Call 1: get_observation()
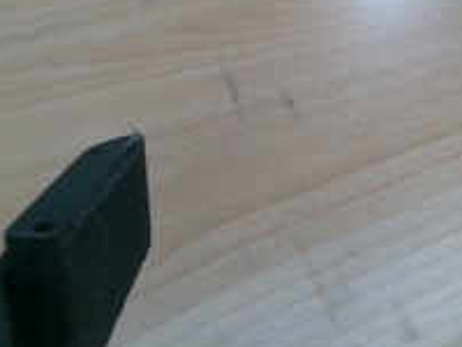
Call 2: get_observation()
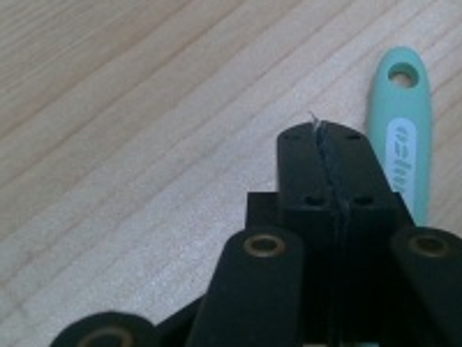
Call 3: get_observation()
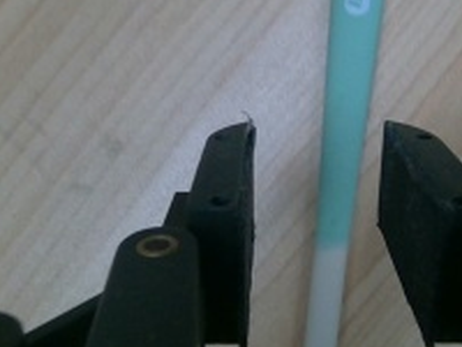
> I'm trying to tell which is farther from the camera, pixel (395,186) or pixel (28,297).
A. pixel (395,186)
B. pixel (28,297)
B.
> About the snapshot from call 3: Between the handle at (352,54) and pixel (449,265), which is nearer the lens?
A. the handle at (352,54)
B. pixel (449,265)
B.
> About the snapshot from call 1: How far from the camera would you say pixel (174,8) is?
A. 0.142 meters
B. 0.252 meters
B.
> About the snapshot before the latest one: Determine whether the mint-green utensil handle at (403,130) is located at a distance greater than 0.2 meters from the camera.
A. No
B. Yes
A.
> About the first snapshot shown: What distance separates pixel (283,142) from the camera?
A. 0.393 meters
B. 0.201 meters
B.
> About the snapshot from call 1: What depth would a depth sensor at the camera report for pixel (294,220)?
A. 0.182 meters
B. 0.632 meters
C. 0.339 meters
A.
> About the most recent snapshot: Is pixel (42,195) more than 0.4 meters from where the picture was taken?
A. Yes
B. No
B.
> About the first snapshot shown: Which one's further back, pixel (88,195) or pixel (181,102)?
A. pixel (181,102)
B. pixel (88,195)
A.
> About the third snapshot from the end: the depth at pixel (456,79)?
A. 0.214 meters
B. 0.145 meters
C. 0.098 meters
A.
